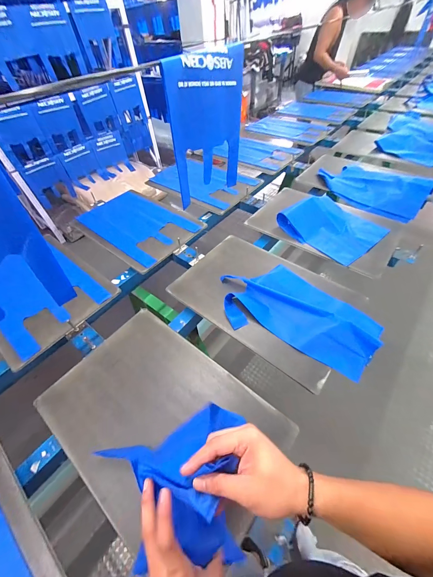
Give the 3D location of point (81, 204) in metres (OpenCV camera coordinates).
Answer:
(-1.328, -0.827, 2.364)

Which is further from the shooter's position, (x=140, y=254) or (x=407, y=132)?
(x=407, y=132)

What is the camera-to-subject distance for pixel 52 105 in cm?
198.2

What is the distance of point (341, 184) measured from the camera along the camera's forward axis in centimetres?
131.4

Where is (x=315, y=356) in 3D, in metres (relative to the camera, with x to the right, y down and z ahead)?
(0.294, 0.204, 0.713)

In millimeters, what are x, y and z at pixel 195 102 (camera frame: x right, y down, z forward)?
(-61, -540, 695)

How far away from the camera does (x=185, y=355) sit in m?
0.719

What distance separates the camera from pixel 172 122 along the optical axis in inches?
25.93

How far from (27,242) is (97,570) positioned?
134.8 cm

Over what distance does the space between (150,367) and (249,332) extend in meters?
0.322

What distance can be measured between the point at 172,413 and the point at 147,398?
3.39 inches

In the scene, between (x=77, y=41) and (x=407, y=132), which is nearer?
(x=407, y=132)

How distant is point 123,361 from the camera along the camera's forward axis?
2.399 feet

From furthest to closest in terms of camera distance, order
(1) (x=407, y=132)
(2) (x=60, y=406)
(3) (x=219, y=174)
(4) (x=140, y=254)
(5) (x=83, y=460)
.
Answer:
1. (1) (x=407, y=132)
2. (3) (x=219, y=174)
3. (4) (x=140, y=254)
4. (2) (x=60, y=406)
5. (5) (x=83, y=460)

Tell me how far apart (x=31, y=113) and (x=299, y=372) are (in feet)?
8.800

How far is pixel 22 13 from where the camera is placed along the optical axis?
1606 mm

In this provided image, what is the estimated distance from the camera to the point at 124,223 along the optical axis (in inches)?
47.18

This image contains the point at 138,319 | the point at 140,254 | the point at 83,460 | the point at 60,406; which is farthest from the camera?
the point at 140,254

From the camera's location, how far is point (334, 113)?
2228 mm

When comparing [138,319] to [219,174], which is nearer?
[138,319]

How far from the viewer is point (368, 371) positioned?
4.998 feet

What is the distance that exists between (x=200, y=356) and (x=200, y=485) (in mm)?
459

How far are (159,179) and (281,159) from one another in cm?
80.8
